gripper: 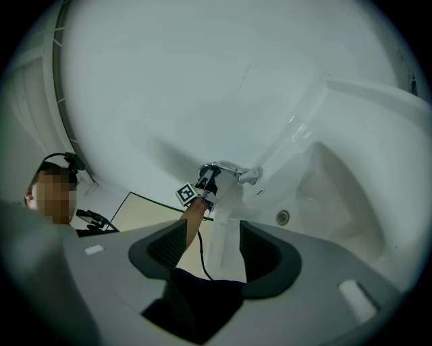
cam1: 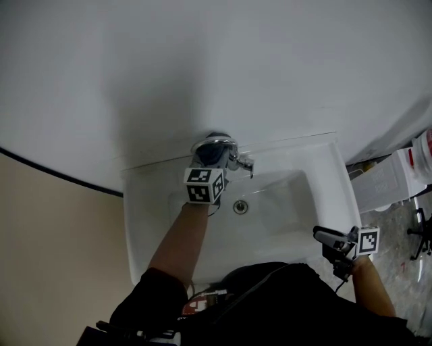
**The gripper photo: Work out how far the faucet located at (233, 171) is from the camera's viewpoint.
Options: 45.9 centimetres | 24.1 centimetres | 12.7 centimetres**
45.9 centimetres

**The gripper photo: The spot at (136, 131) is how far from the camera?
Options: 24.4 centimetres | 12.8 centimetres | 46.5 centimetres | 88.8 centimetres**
46.5 centimetres

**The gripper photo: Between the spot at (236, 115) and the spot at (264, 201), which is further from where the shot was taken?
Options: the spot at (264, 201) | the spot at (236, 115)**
the spot at (264, 201)

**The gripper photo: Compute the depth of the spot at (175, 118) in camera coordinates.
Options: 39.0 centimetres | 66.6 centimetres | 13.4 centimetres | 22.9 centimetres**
39.0 centimetres

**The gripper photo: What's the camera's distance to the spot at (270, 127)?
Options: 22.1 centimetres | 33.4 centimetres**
33.4 centimetres

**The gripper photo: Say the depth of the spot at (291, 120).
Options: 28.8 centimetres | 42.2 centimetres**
28.8 centimetres

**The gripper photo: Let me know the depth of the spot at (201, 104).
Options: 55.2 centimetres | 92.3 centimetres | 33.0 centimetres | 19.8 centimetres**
33.0 centimetres

